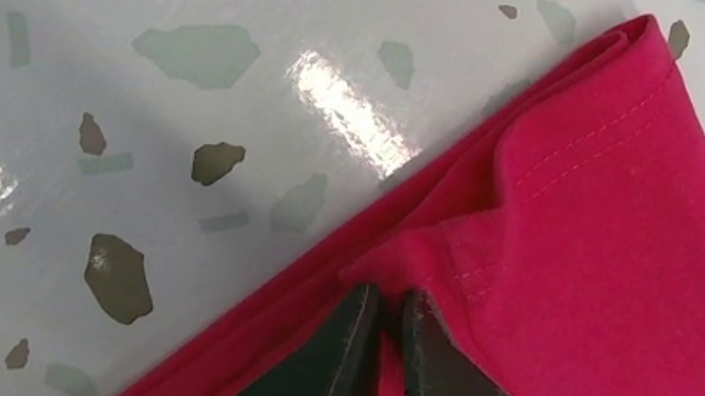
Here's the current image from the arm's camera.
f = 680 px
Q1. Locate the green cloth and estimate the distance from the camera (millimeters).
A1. I can't tell, because I don't see any green cloth.

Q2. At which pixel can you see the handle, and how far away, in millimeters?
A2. No handle in view, so I can't say.

Q3. Where in the image do you see the cloth, and how far from the camera (in millimeters)?
A3. (x=608, y=240), 183 mm

